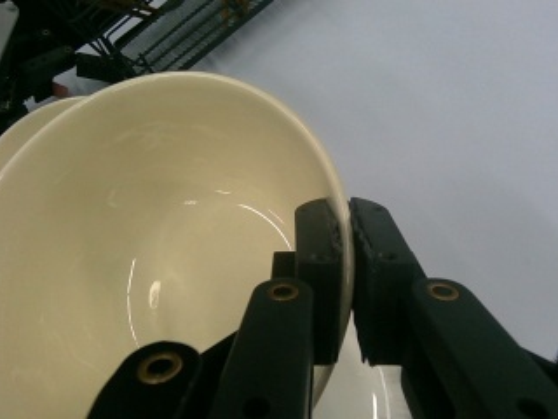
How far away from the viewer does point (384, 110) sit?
About 28.0cm
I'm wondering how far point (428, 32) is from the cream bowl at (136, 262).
About 27.1cm
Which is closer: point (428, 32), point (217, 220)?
Point (217, 220)
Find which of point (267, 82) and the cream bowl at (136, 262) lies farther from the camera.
Point (267, 82)
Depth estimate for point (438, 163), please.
About 25.4cm
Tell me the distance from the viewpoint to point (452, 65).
About 27.5cm
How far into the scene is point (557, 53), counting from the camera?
About 25.3cm
